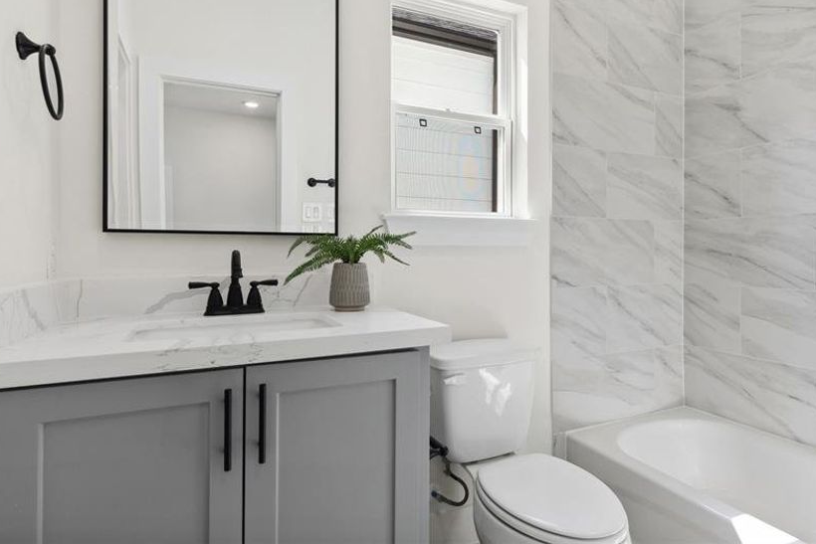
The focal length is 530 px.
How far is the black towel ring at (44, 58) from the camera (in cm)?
109.9
